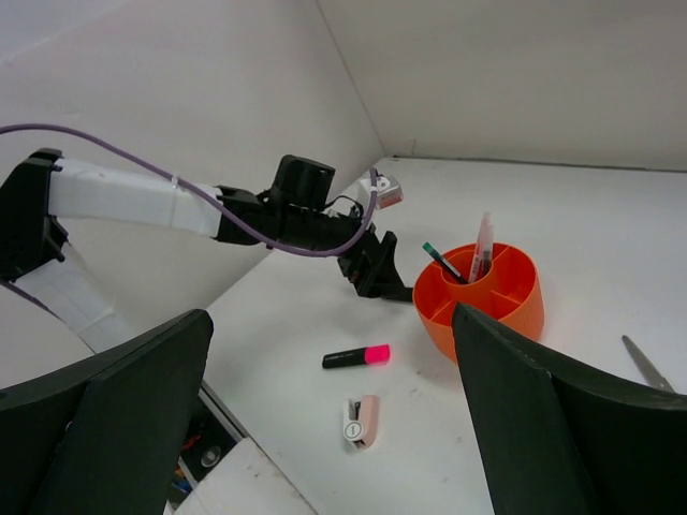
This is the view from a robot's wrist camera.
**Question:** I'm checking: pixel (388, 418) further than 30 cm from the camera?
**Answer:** Yep.

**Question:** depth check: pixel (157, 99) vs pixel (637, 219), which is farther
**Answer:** Of pixel (157, 99) and pixel (637, 219), the more distant from the viewpoint is pixel (157, 99).

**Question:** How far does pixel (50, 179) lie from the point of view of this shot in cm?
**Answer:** The distance between the lens and pixel (50, 179) is 42.9 cm.

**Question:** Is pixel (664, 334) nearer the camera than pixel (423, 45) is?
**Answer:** Yep.

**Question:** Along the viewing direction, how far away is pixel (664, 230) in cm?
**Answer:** Relative to the camera, pixel (664, 230) sits at a depth of 57.1 cm.

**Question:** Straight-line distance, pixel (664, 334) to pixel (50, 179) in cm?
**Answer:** The distance separating pixel (664, 334) and pixel (50, 179) is roughly 67.5 cm.

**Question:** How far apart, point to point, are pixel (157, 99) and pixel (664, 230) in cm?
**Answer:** Going straight from pixel (157, 99) to pixel (664, 230) covers 87.5 cm.

